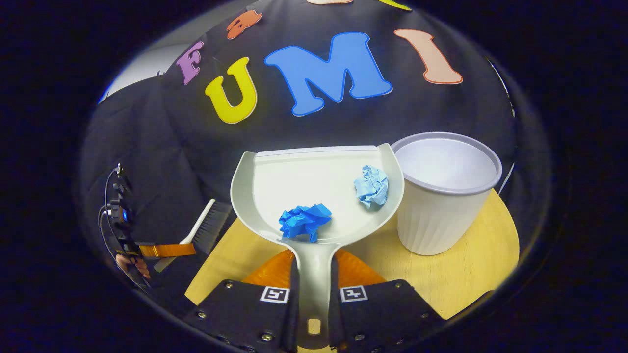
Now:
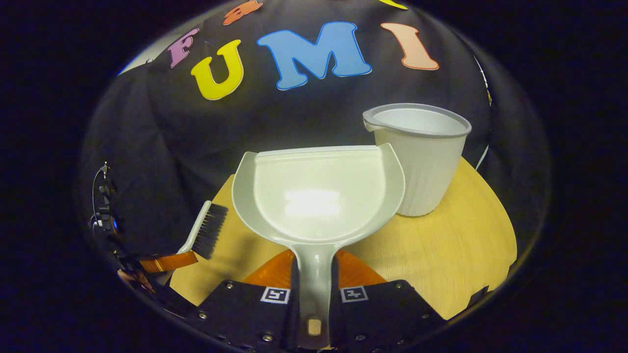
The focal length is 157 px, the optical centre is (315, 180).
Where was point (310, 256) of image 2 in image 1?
moved
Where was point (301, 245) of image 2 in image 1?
moved
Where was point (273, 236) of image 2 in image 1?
moved
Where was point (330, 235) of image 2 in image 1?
moved
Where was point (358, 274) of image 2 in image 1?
on the gripper
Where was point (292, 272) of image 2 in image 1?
on the gripper
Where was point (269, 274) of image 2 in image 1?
on the gripper
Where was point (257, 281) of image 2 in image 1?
on the gripper
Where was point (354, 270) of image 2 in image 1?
on the gripper
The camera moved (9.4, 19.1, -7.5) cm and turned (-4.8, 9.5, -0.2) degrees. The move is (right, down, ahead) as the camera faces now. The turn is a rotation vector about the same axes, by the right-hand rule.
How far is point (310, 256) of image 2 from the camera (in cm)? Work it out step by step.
Match in image 1: it moved, so can't triangulate
Depth by eye ≈ 11.0 cm
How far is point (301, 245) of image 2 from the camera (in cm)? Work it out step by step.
Match in image 1: it moved, so can't triangulate
Depth by eye ≈ 11.9 cm
